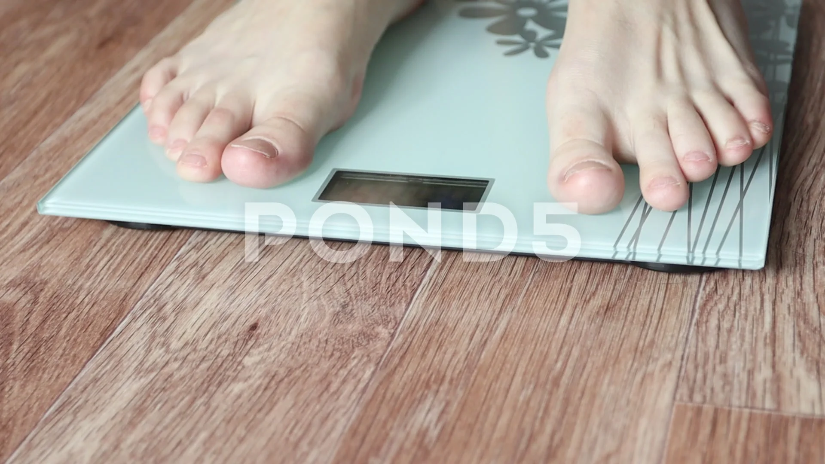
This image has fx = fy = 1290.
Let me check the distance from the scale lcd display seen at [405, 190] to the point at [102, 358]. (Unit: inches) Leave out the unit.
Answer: 5.5
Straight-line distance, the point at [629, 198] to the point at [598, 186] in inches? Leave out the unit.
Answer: 0.9
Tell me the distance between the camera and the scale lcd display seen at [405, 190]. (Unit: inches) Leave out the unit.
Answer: 20.8
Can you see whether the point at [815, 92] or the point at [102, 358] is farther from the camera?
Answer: point at [815, 92]
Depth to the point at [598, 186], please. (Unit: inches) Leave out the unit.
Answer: 19.6
